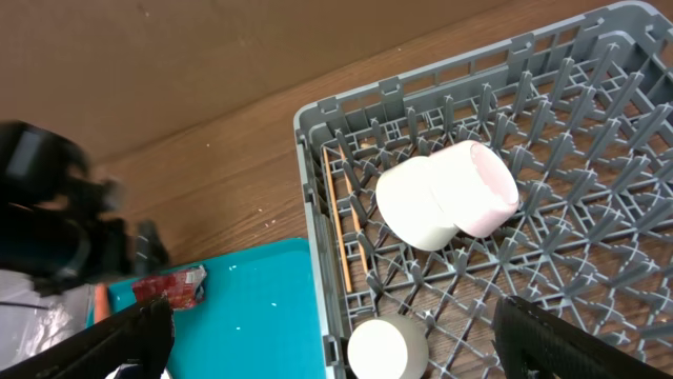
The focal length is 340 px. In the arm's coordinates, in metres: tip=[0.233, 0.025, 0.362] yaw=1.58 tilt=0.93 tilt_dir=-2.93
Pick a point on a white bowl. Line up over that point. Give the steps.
White bowl: pixel (415, 205)
Where the gripper would land: (407, 349)
Offset right in the image ≈ 0.021 m
Offset up in the image ≈ 0.147 m
Image right, in the arm's axes = (cos(yaw), sin(yaw)) = (cos(1.58), sin(1.58)) = (-0.009, 1.000)
Image up, in the arm's axes = (-sin(yaw), cos(yaw)) = (-1.000, -0.009)
Move = offset right × image right + offset up × image up = 0.021 × (-0.009, 1.000) + 0.147 × (-1.000, -0.009) = (-0.147, 0.020) m
Goal = tip + move = (0.233, 0.025) + (-0.147, 0.020) = (0.086, 0.045) m
Length of the move = √((-0.147)² + 0.020²) = 0.148 m
Lined up before moving (within 0.02 m)? 0.148 ≥ 0.02, so no
